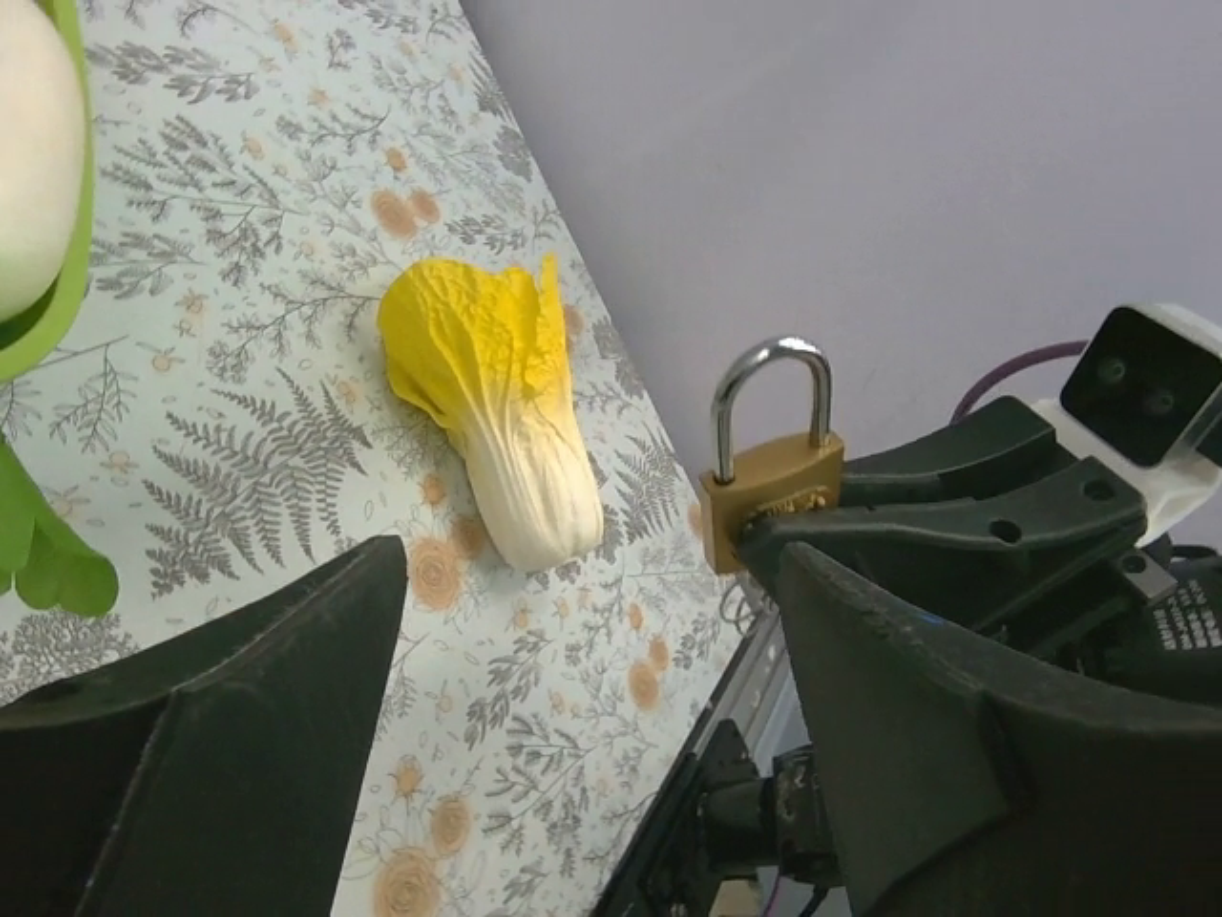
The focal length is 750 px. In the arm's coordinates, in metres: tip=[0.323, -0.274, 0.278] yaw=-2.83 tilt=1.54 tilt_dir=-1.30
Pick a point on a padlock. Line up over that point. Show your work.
Padlock: pixel (791, 472)
Spot straight below the gripper: (49, 764)
Offset right in the image ≈ 0.040 m
Offset up in the image ≈ 0.030 m
Image right, in the arm's axes = (cos(yaw), sin(yaw)) = (cos(-2.83), sin(-2.83)) = (-0.952, -0.307)
Image up, in the arm's axes = (-sin(yaw), cos(yaw)) = (0.307, -0.952)
Move = offset right × image right + offset up × image up = 0.040 × (-0.952, -0.307) + 0.030 × (0.307, -0.952) = (-0.029, -0.041) m
Goal = tip + move = (0.323, -0.274) + (-0.029, -0.041) = (0.294, -0.315) m
Length of the move = √((-0.029)² + (-0.041)²) = 0.050 m
Already lined up (within 0.02 m)? 0.050 ≥ 0.02, so no
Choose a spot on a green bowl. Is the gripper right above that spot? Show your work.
Green bowl: pixel (31, 333)
Spot straight below the gripper: (49, 764)
Offset right in the image ≈ -0.083 m
Offset up in the image ≈ 0.105 m
Image right, in the arm's axes = (cos(yaw), sin(yaw)) = (cos(-2.83), sin(-2.83)) = (-0.952, -0.307)
Image up, in the arm's axes = (-sin(yaw), cos(yaw)) = (0.307, -0.952)
Move = offset right × image right + offset up × image up = -0.083 × (-0.952, -0.307) + 0.105 × (0.307, -0.952) = (0.111, -0.074) m
Goal = tip + move = (0.323, -0.274) + (0.111, -0.074) = (0.434, -0.348) m
Length of the move = √(0.111² + (-0.074)²) = 0.133 m
Lined up (within 0.02 m)? 0.133 ≥ 0.02, so no
